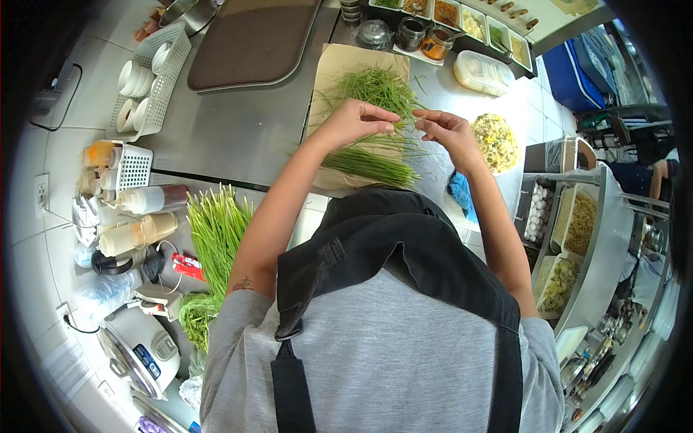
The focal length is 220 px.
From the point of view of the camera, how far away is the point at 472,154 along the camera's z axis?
27.9 centimetres

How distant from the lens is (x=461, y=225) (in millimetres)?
470

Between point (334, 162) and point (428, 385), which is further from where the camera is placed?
point (334, 162)

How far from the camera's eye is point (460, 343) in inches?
5.67

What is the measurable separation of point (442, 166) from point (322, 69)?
1.159 feet

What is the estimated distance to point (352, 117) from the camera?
300 millimetres

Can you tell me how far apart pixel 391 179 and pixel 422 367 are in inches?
14.46

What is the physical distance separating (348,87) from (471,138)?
0.282 meters

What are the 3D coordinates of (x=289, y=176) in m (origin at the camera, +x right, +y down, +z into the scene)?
(-0.084, -0.072, 0.304)

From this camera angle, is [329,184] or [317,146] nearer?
[317,146]

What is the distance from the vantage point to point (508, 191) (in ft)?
1.466

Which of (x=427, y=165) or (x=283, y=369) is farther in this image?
(x=427, y=165)

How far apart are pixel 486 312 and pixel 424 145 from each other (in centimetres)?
38.6

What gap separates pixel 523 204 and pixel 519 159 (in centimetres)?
72.7

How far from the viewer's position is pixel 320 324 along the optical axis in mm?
160

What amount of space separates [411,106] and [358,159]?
173 millimetres

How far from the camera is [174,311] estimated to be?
488 millimetres

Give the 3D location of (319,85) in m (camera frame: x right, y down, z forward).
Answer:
(-0.064, -0.317, 0.423)

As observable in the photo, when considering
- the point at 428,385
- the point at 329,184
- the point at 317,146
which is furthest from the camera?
the point at 329,184

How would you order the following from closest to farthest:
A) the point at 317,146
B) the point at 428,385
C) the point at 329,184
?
the point at 428,385 < the point at 317,146 < the point at 329,184

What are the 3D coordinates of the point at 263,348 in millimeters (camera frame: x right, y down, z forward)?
(-72, 104, 159)

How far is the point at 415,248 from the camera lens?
22.3 centimetres

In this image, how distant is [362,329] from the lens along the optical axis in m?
0.156
